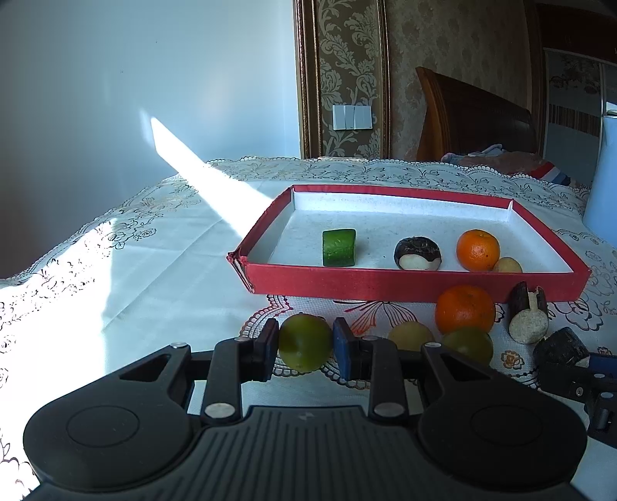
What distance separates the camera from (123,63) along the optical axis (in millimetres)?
564

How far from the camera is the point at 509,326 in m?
0.16

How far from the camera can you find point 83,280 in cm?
25.0

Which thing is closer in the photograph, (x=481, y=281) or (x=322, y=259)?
(x=481, y=281)

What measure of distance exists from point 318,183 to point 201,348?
381 mm

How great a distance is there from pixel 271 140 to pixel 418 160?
0.73 meters

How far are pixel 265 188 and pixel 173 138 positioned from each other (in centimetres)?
48.9

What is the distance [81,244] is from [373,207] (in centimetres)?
41.6

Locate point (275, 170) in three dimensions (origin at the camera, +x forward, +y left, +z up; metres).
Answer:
(0.597, 0.062, 0.184)

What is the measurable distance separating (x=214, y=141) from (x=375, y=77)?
2.089ft

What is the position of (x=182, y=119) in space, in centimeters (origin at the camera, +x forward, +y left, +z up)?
(73.5, 36.2, 40.8)

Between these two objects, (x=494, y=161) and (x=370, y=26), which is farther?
(x=494, y=161)

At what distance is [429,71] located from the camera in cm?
103.3

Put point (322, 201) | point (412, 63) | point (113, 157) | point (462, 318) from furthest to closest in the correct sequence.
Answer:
point (412, 63) > point (113, 157) > point (322, 201) > point (462, 318)

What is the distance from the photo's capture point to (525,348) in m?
0.15

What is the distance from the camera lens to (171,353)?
86mm

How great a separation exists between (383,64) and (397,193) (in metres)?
0.87

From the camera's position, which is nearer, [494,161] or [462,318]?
[462,318]

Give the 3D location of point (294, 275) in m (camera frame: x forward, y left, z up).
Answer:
(0.203, 0.007, -0.013)

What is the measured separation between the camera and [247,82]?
76.1 cm

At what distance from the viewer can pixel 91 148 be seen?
2.049 feet

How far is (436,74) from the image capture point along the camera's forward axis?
1051mm

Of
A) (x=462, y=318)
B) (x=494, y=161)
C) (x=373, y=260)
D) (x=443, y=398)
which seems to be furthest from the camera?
(x=494, y=161)
